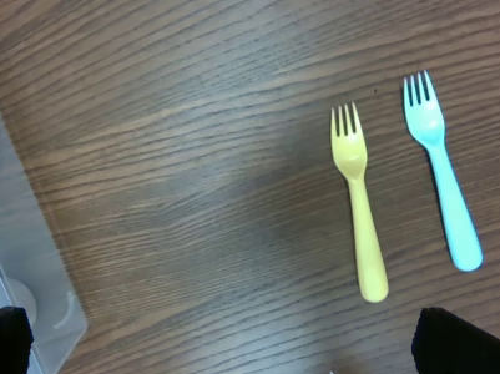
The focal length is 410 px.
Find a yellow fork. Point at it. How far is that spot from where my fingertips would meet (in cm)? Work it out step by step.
Where the fingertips would meet: pixel (215, 331), depth ≈ 9.5 cm
Yellow fork: pixel (348, 145), depth ≈ 30.9 cm
Forward = object depth − fingertip depth = 30.9 − 9.5 = 21.4 cm
Right of the fingertips ≈ 10.1 cm
Down from the fingertips ≈ -6.4 cm
Distance = √(forward² + right² + down²) = √(21.4² + 10.1² + (-6.4)²) = 24.5 cm
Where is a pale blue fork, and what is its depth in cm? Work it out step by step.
Location: (423, 109)
Edges: (412, 76), (469, 271)
Apparent size = √((469 − 412)² + (271 − 76)²) = 203 px
True size ≈ 15.7 cm
Depth = focal length × true size ÷ apparent size = 410 × 15.7 ÷ 203 = 31.7 cm
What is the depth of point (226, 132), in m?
0.33
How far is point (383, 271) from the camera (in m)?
0.32
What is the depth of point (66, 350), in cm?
32.3
